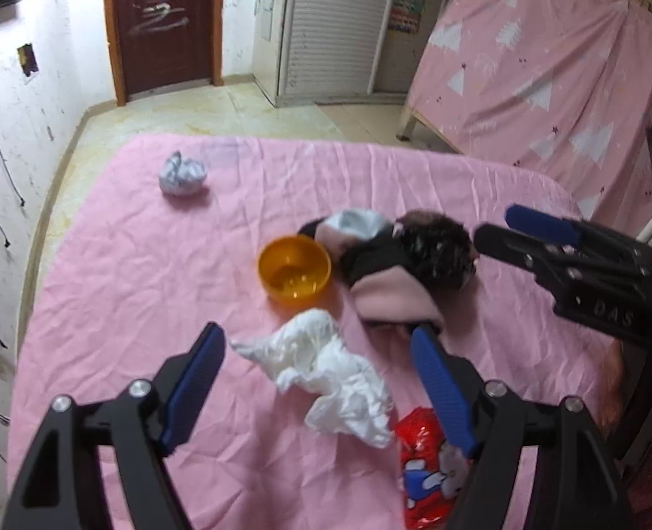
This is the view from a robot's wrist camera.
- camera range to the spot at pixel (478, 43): 109.1 centimetres
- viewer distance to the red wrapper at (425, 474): 10.4 centimetres
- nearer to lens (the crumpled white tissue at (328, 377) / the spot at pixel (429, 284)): the crumpled white tissue at (328, 377)
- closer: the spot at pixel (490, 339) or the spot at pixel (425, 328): the spot at pixel (425, 328)
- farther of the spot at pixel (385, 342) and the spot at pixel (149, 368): the spot at pixel (385, 342)
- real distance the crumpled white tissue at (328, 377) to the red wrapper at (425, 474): 6.5 centimetres
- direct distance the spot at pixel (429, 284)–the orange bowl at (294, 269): 8.3 centimetres
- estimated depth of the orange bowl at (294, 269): 18.1 centimetres
